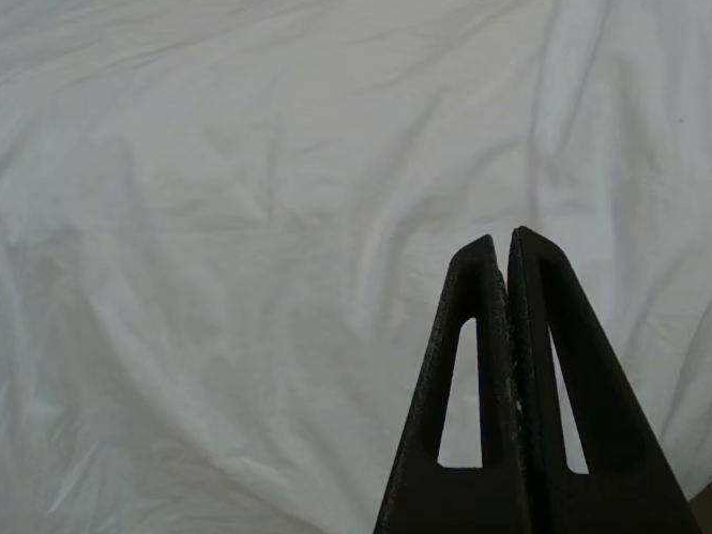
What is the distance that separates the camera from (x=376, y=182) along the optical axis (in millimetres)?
463

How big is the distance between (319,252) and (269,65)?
16.5 centimetres

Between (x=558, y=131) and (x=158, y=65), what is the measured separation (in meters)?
0.318

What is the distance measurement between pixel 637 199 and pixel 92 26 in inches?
23.04

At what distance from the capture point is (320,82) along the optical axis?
515mm

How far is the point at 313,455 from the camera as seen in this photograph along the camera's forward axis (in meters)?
0.474

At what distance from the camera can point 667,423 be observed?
1.253 ft

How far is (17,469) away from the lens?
0.567 meters

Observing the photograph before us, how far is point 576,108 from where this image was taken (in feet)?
1.397

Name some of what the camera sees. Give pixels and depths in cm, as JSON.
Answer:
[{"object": "duvet", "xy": [183, 247], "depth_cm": 49.4}]

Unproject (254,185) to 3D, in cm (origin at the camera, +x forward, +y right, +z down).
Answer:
(48.4, -6.7, -5.5)

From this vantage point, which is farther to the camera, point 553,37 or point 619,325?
point 553,37

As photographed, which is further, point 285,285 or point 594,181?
point 285,285

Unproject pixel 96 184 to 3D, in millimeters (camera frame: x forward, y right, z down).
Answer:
(519, -181, -58)

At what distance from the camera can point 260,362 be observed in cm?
47.7

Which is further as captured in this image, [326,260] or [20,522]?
[20,522]

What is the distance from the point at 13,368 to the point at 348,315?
0.269 meters

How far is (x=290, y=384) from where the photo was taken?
47.2 centimetres
